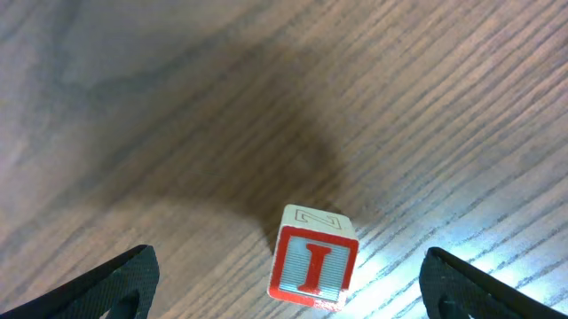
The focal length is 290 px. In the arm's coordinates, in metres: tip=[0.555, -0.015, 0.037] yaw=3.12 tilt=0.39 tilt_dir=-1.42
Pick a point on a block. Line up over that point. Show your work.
Block: pixel (316, 243)
Where the gripper would land: (285, 249)
Error right in the image ≈ 0.011 m
Error up in the image ≈ 0.002 m
Image right, in the arm's axes = (cos(yaw), sin(yaw)) = (cos(3.12), sin(3.12)) = (-1.000, 0.022)
Image up, in the arm's axes = (-sin(yaw), cos(yaw)) = (-0.022, -1.000)
Move = error right × image right + error up × image up = 0.011 × (-1.000, 0.022) + 0.002 × (-0.022, -1.000) = (-0.011, -0.002) m
New position = tip + move = (0.555, -0.015) + (-0.011, -0.002) = (0.544, -0.017) m
Distance to move = √((-0.011)² + (-0.002)²) = 0.011 m
Lined up before the move (within 0.02 m)? 0.011 < 0.02, so yes
